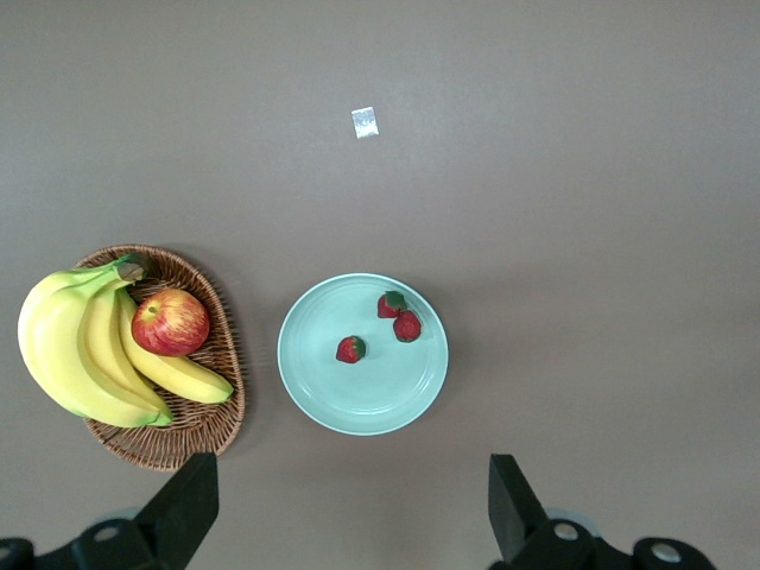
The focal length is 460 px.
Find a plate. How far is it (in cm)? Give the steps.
Pixel: (356, 400)
Opposite edges: (277, 354), (448, 354)
Size in the image = 448 - 277 = 171 px
Real size ≈ 19.9 cm
Distance from the camera = focal length × real size / size in the image = 460 × 19.9 / 171 = 53.5 cm
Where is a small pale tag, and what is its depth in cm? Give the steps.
Pixel: (366, 122)
Opposite edges: (362, 108), (368, 137)
Size in the image = √((368 - 362)² + (137 - 108)²) = 30 px
Real size ≈ 3.2 cm
Distance from the camera = focal length × real size / size in the image = 460 × 3.2 / 30 = 49.1 cm
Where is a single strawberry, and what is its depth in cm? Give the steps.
Pixel: (352, 350)
Opposite edges: (337, 347), (365, 352)
Size in the image = √((365 - 337)² + (352 - 347)²) = 28 px
Real size ≈ 3.3 cm
Distance from the camera = focal length × real size / size in the image = 460 × 3.3 / 28 = 54.2 cm
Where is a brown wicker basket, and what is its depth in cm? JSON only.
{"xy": [220, 403], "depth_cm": 56.3}
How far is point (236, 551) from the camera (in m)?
0.629
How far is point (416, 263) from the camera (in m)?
0.537
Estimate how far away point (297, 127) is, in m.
0.509
